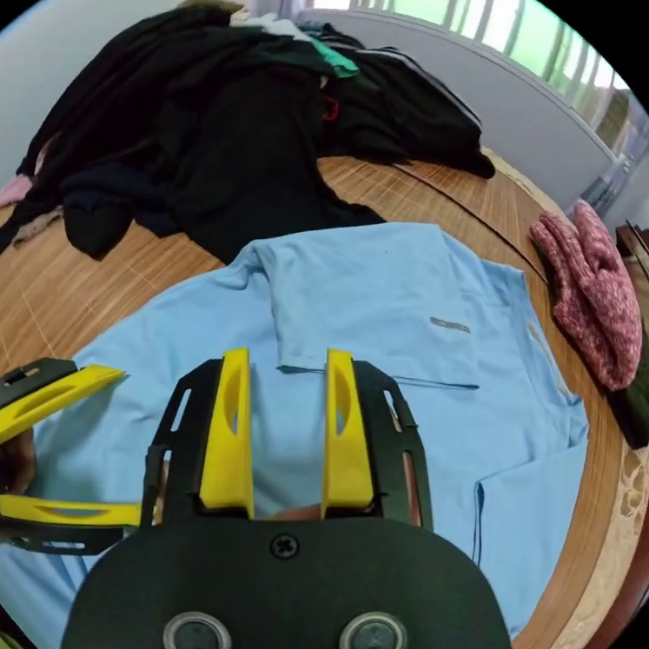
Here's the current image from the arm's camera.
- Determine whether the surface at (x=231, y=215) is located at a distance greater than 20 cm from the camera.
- yes
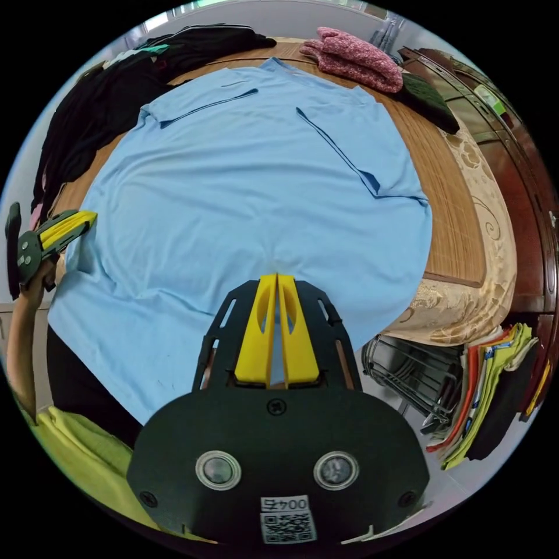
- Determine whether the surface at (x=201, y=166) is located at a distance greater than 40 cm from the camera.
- no
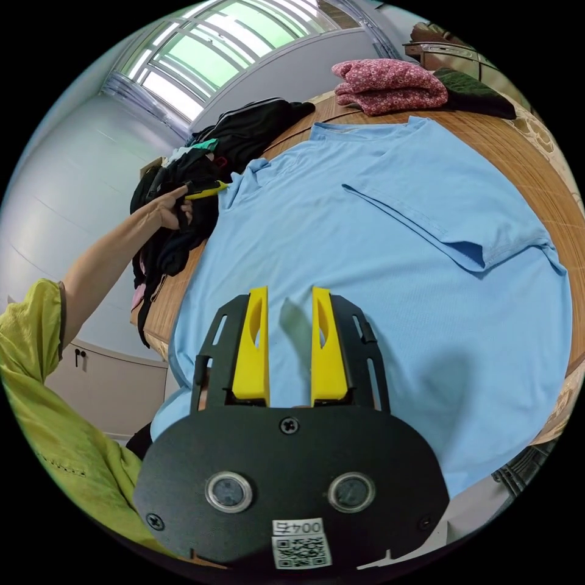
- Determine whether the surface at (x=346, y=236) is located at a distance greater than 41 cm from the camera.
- no
